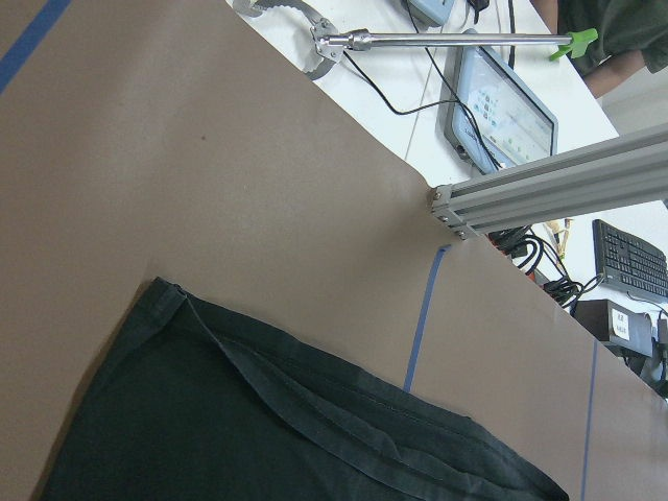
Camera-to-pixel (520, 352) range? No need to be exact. Estimated at 62 cm.
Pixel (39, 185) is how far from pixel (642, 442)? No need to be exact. Somewhere around 97 cm.
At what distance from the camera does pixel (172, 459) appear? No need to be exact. It's 32 cm away.
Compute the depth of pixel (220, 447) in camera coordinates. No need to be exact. I'd estimate 34 cm.
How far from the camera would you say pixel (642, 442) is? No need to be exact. Around 83 cm.
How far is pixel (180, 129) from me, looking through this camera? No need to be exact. Somewhere near 35 cm.
